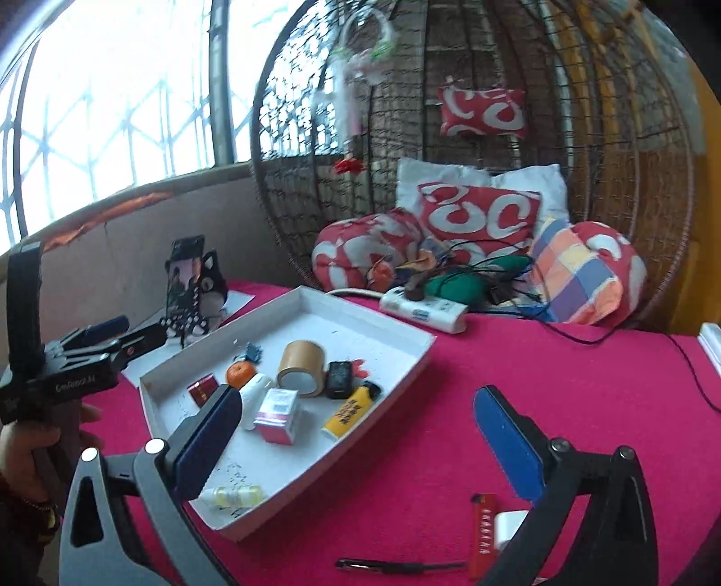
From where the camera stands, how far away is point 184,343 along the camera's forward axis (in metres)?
0.399

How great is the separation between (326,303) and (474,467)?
0.310 m

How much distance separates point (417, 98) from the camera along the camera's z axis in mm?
757

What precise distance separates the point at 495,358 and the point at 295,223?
0.505 metres

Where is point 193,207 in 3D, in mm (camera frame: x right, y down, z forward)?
(-393, -231, 550)

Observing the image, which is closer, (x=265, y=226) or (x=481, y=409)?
(x=481, y=409)

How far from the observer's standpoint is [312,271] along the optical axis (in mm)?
565

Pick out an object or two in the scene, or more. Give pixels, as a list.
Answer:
- black pen [397, 565]
- red lighter [482, 532]

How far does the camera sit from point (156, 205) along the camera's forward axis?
18.04 inches

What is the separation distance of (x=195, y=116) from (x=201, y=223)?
17.65 inches

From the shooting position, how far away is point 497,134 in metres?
0.701

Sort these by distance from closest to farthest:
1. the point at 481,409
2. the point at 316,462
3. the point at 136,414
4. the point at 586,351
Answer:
the point at 481,409 < the point at 316,462 < the point at 136,414 < the point at 586,351

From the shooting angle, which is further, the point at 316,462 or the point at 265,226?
the point at 265,226

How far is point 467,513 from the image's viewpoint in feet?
0.540

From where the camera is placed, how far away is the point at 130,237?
0.416 meters

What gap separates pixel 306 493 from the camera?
0.199 metres

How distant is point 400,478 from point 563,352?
0.907 ft

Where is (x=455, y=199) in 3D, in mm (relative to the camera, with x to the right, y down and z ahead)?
(289, -307, 742)
